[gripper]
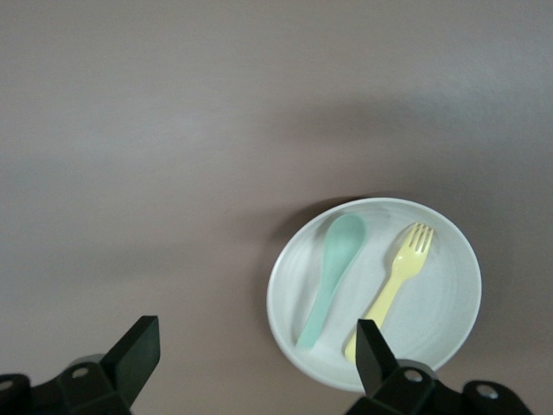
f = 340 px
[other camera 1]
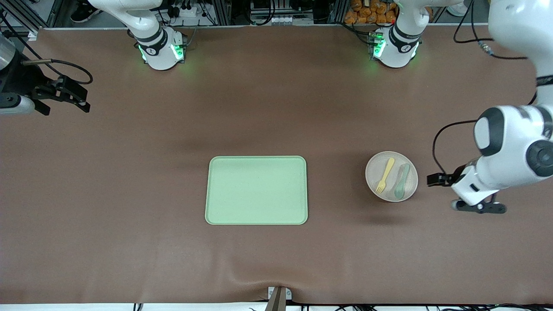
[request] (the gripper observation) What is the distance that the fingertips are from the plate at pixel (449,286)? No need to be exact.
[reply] roughly 10 inches
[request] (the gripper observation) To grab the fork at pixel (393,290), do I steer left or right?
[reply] Right!
